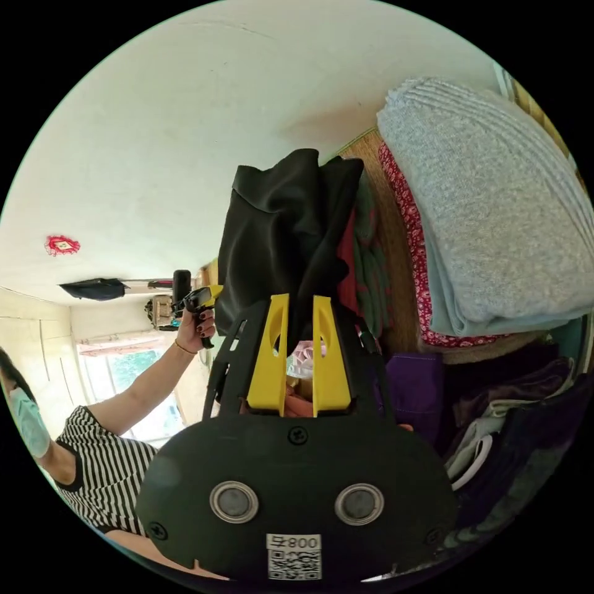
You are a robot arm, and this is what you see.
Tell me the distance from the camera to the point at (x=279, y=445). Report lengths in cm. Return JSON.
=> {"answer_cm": 4.2}
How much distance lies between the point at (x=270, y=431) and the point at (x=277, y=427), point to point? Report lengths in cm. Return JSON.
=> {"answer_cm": 0.3}
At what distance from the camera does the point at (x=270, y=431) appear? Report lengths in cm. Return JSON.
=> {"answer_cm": 4.6}
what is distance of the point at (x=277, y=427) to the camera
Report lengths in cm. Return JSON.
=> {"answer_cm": 4.7}
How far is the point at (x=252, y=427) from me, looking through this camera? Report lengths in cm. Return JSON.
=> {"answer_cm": 4.7}
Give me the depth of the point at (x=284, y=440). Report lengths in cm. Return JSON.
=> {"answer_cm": 4.3}
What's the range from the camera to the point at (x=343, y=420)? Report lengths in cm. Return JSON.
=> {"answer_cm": 4.9}
